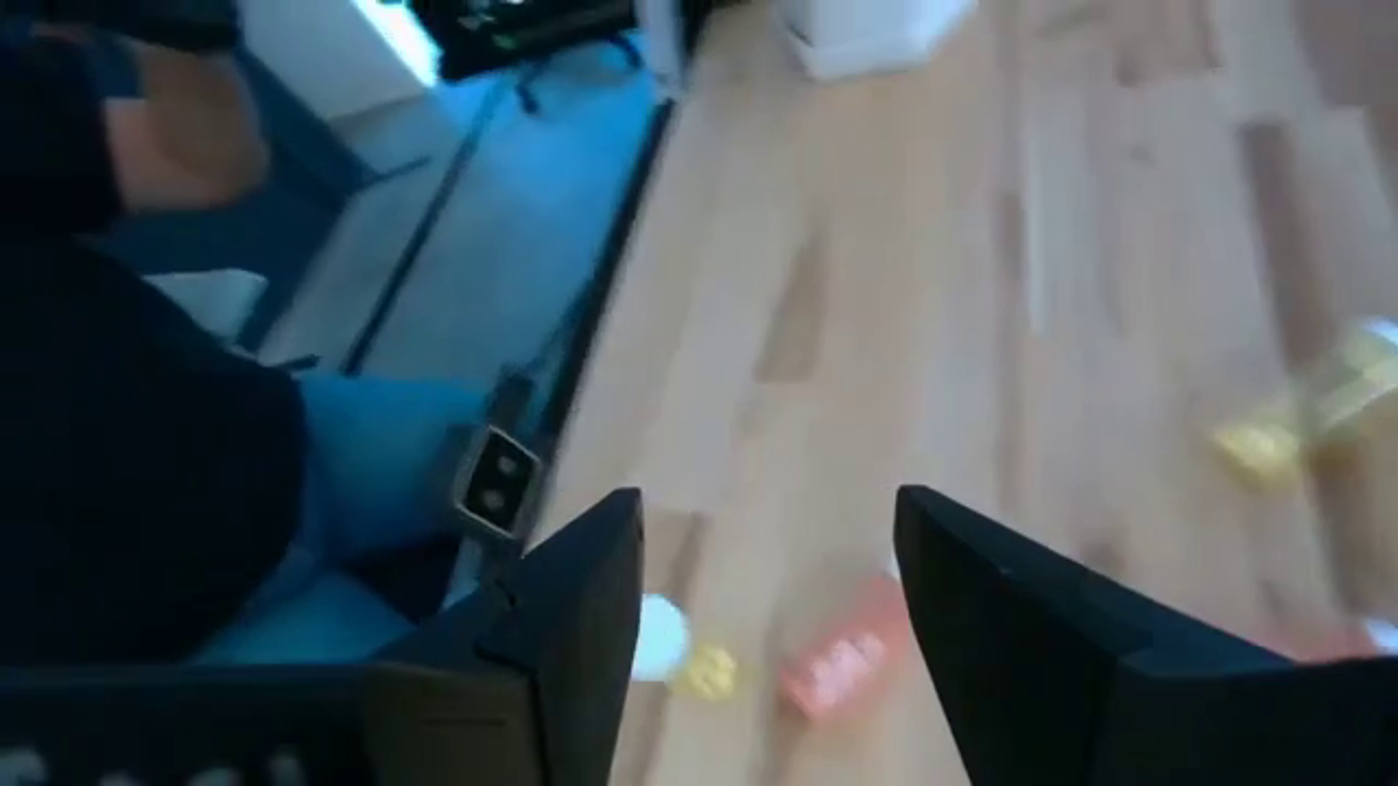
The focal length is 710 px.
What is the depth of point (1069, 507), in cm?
26.1
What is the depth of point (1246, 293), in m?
0.277
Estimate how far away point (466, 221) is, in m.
2.038
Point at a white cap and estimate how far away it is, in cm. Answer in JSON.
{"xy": [662, 640], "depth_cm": 23.4}
